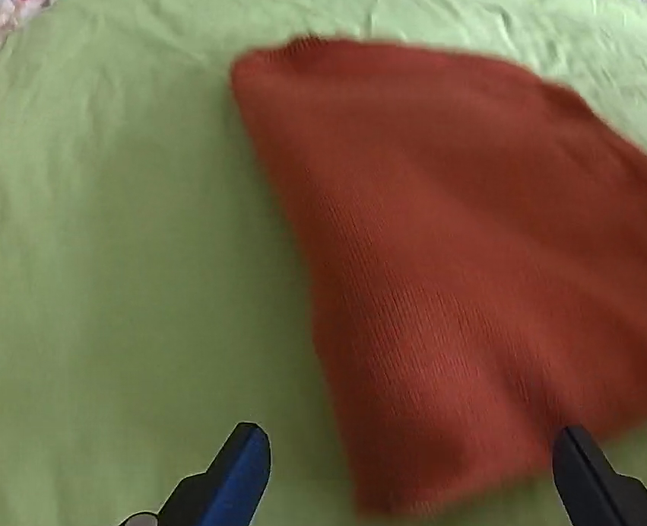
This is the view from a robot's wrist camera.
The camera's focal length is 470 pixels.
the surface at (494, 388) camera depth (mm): 149
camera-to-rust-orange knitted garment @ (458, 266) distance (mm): 179
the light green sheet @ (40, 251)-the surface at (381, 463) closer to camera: surface at (381, 463)
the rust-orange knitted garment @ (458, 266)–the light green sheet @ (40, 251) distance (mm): 229
